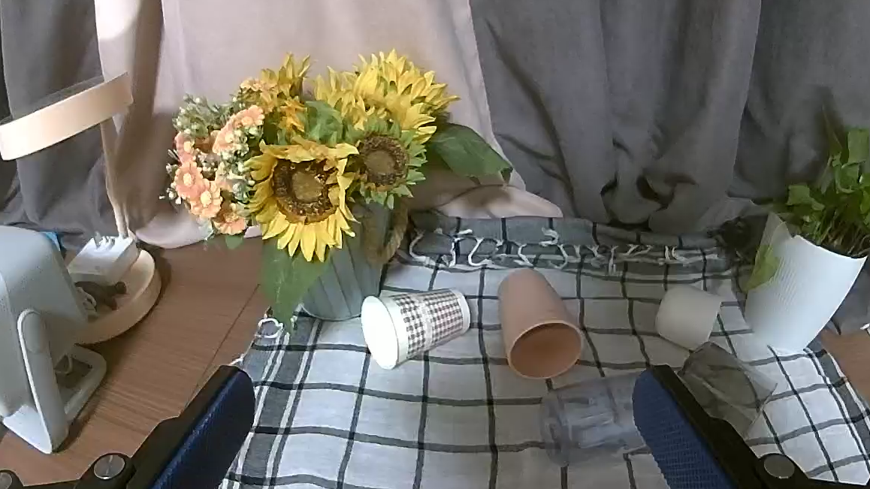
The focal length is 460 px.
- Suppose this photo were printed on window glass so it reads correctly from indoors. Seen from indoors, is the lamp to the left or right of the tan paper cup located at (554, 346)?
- left
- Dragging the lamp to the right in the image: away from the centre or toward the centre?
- toward the centre
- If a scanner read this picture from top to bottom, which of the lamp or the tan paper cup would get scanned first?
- the lamp
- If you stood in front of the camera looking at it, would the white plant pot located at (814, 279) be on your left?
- yes
